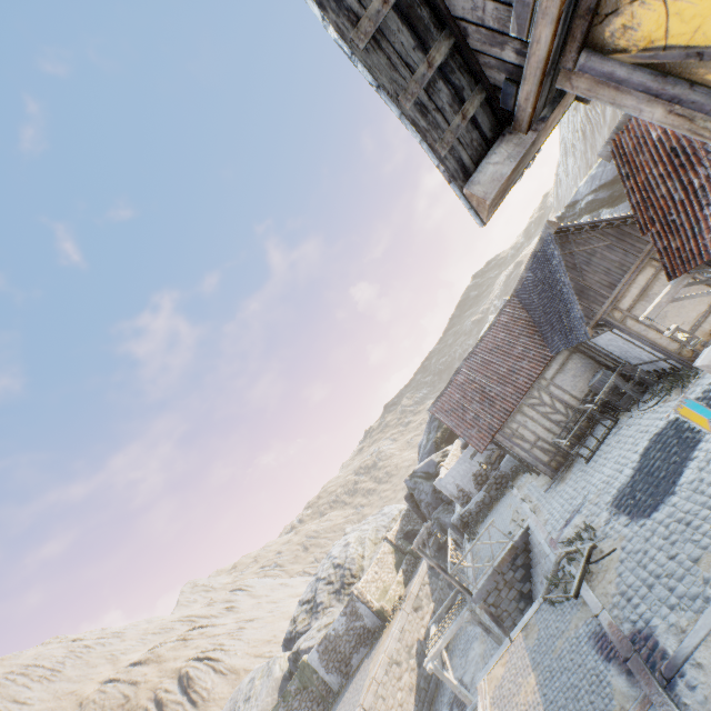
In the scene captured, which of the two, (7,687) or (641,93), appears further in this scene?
(7,687)

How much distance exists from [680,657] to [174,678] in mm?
68943

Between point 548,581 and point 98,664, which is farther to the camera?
point 98,664

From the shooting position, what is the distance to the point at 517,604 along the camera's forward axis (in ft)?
47.4

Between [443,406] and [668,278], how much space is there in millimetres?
12094

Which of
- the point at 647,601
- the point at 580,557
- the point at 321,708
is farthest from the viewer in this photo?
the point at 321,708

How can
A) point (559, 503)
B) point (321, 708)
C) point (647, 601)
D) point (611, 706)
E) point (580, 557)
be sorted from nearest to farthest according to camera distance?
point (611, 706) → point (647, 601) → point (580, 557) → point (559, 503) → point (321, 708)

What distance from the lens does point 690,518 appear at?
739 centimetres

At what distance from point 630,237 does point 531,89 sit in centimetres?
1252

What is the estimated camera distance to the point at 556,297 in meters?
13.2

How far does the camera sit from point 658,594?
6883mm

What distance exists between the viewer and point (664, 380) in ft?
37.7

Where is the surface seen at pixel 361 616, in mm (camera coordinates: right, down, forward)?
(446, 19019, 25953)

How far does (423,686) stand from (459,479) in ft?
38.2

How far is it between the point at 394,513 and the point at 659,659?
36448 millimetres

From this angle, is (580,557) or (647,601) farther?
(580,557)

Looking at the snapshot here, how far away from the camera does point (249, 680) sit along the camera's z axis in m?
32.3

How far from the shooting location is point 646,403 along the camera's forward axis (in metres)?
12.2

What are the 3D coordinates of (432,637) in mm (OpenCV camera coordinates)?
(3587, 13083, 16516)

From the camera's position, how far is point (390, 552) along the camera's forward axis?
30.6 meters

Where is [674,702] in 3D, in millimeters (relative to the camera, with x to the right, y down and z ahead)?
(4819, 5238, 5363)

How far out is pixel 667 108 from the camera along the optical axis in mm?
2352

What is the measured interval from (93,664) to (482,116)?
97962 mm
